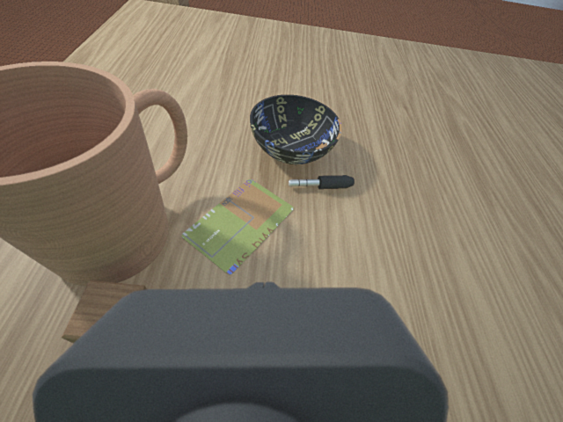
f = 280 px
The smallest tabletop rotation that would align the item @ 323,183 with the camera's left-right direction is 8 degrees.
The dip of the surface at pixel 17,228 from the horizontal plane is 88 degrees.
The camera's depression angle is 53 degrees.
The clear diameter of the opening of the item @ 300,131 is 3 in.
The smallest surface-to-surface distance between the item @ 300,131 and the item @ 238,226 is 1 in.
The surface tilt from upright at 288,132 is 90 degrees.
